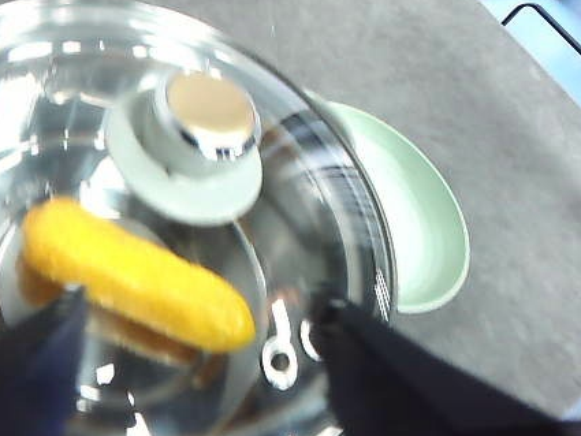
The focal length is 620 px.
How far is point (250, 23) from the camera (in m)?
0.635
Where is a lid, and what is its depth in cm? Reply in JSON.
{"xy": [18, 114], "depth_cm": 31.9}
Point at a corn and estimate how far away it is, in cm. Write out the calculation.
Position in the image: (130, 275)
Opposite edges: (25, 221), (252, 338)
Span in the image = sqrt((252 - 25)^2 + (338 - 221)^2) = 255 px
Physical span ≈ 13.3 cm
Distance from the camera = focal length * physical span / span in the image = 620 * 13.3 / 255 = 32.3 cm
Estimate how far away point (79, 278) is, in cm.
31.7
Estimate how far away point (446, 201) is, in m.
0.550
